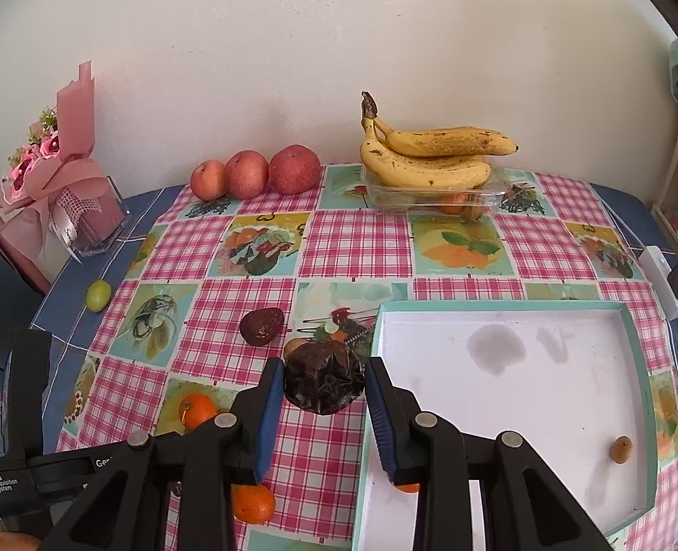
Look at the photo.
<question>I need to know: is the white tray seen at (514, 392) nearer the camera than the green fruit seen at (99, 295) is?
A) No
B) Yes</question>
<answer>B</answer>
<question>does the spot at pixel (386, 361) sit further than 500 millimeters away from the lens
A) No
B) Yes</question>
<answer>A</answer>
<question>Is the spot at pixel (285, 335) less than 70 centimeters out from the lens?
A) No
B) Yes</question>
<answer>B</answer>
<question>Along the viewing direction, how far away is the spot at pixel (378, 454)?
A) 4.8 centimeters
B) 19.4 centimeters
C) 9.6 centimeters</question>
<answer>B</answer>
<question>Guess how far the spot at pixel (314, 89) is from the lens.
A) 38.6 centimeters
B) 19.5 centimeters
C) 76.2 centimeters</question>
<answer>A</answer>
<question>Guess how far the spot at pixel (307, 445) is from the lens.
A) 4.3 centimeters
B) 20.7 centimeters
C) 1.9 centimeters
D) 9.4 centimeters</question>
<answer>B</answer>
